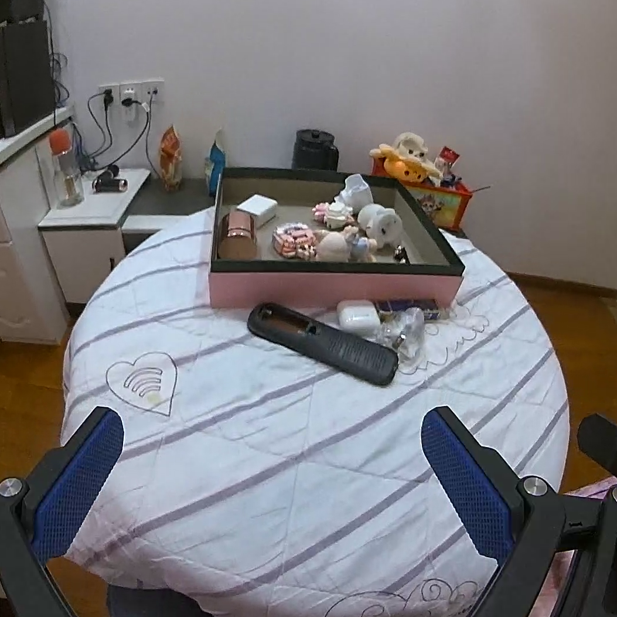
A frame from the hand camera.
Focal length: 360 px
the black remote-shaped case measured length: 0.151 m
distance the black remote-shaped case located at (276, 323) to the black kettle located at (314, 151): 0.915 m
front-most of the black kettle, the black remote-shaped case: the black remote-shaped case
